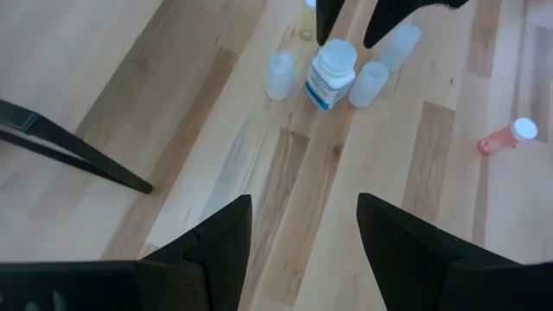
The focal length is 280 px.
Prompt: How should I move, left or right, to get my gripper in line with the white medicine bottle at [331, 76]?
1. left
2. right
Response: 2. right

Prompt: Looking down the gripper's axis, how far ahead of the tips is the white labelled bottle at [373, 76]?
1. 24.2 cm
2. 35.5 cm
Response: 1. 24.2 cm

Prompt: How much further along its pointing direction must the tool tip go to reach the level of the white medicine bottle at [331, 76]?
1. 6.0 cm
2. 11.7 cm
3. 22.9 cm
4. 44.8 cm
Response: 3. 22.9 cm

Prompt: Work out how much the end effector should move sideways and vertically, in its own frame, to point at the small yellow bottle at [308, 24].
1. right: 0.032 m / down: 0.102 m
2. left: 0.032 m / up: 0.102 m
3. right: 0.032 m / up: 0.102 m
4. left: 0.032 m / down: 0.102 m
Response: 3. right: 0.032 m / up: 0.102 m

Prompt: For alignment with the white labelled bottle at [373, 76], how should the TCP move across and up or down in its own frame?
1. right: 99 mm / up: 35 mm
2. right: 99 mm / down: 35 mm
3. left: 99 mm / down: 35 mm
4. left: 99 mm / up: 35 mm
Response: 1. right: 99 mm / up: 35 mm

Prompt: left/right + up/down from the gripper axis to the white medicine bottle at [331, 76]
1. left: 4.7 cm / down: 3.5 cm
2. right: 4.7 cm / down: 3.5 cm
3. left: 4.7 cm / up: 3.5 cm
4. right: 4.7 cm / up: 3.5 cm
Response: 4. right: 4.7 cm / up: 3.5 cm

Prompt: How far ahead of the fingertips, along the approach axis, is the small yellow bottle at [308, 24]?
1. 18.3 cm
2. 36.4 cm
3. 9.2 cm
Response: 2. 36.4 cm

